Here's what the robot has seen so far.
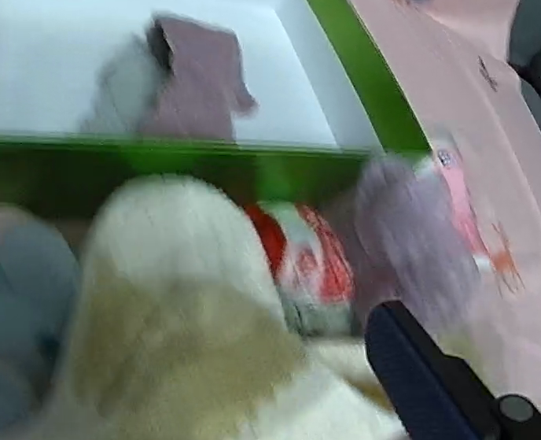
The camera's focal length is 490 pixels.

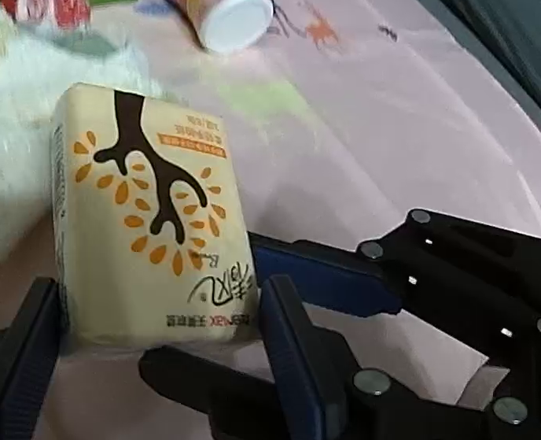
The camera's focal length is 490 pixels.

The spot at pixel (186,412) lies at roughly 18.1 cm from the camera.
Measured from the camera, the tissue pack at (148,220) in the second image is 11.2 cm away.
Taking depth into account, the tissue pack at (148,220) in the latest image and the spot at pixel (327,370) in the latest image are 5.5 cm apart.
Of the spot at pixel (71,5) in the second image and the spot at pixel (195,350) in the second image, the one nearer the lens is the spot at pixel (195,350) in the second image.
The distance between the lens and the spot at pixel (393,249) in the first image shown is 21.1 cm.
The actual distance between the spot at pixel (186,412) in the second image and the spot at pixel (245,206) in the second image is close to 11.4 cm.
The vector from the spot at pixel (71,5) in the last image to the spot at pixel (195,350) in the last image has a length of 18.9 cm.
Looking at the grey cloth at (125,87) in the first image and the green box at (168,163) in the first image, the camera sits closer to the green box.
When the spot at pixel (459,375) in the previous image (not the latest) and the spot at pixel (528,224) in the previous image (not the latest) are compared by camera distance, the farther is the spot at pixel (528,224) in the previous image (not the latest).
